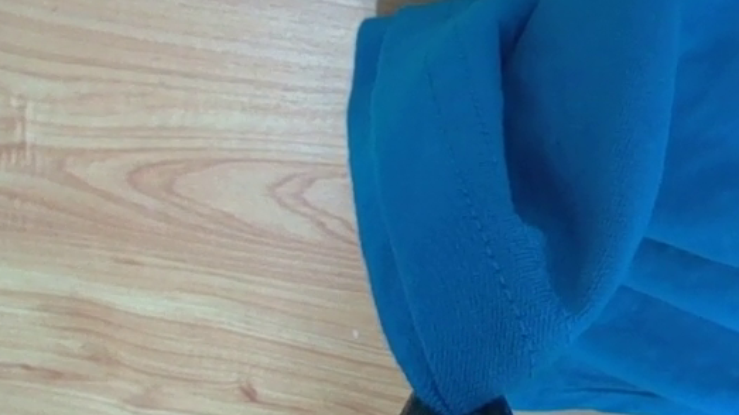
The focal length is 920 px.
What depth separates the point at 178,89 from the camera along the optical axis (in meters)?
0.270

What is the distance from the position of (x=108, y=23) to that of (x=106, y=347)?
113 millimetres

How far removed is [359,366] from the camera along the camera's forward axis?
1.014ft

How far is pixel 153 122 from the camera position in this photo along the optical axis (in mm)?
276

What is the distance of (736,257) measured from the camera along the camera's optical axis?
0.799 feet

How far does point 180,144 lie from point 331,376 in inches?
3.67

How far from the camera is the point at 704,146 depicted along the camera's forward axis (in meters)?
0.240

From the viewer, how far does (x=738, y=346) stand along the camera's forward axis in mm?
270

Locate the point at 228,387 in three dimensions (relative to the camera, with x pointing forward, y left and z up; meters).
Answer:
(0.319, 0.048, -0.062)

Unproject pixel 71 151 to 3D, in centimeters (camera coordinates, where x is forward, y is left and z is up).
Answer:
(28.4, 8.7, 1.6)

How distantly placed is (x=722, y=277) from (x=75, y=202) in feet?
0.638

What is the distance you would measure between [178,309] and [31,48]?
0.092 m

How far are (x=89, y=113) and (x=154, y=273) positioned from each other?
0.055 meters

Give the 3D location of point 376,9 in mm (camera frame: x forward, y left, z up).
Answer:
(251, -3, 53)

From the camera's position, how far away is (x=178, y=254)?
0.296 metres

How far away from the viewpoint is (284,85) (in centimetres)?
26.5

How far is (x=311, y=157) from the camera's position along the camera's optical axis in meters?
0.274
